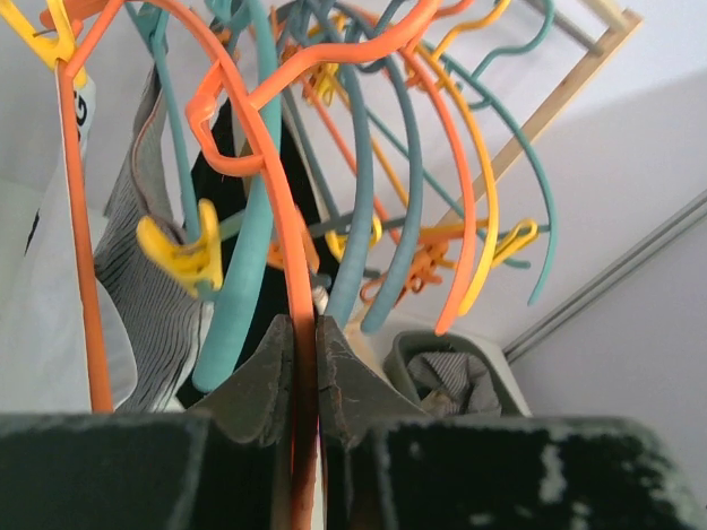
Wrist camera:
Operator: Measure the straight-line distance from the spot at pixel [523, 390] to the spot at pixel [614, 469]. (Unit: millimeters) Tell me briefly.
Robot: Close to 1184 millimetres.
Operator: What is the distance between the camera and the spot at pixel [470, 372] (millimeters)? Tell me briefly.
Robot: Around 860 millimetres.
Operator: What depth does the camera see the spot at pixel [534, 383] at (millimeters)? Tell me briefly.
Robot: 1114 millimetres, roughly.
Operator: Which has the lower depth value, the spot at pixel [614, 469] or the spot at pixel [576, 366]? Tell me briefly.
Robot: The spot at pixel [614, 469], by the look of it.
